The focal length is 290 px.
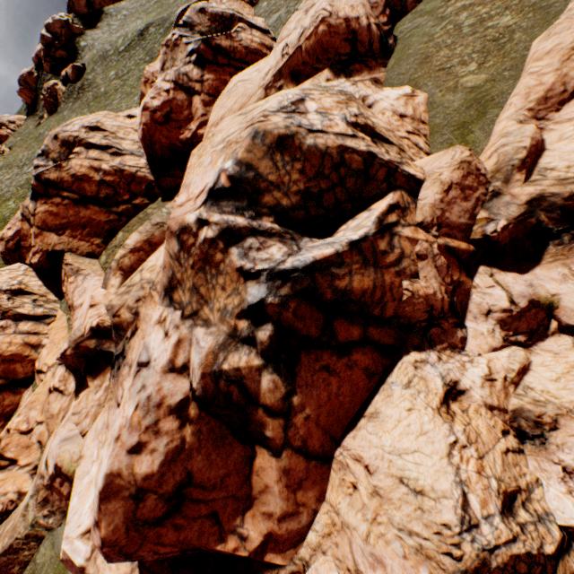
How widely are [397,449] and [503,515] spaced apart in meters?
2.11

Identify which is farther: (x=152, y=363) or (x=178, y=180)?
(x=178, y=180)

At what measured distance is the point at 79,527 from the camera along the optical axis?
10625 mm

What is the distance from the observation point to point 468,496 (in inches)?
221

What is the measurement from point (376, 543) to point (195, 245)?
8.27 meters

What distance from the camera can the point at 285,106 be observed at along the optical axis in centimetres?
952

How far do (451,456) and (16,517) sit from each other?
71.7ft

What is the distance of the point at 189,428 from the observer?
7574 millimetres

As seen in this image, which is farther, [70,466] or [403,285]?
[70,466]

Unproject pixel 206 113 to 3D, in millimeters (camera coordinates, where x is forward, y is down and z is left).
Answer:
(22594, -13662, 6319)

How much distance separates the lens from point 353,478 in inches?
268

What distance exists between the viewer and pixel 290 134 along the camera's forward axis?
28.4ft

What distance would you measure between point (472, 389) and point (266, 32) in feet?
104

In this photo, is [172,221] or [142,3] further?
[142,3]

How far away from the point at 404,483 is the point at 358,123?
1056 cm

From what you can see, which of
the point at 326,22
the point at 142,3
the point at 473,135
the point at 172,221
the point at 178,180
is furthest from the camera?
the point at 142,3

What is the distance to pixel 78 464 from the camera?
13680 millimetres

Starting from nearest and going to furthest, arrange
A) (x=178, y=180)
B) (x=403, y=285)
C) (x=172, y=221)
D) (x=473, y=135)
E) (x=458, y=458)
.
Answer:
(x=458, y=458) → (x=403, y=285) → (x=172, y=221) → (x=473, y=135) → (x=178, y=180)

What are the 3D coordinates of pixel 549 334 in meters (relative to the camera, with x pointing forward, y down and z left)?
(7.88, 1.32, -7.20)

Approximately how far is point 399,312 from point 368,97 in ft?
39.4

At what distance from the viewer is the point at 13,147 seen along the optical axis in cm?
5456

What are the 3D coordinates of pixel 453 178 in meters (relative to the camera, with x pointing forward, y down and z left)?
(8.91, -3.35, -5.16)

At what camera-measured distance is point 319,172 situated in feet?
28.5
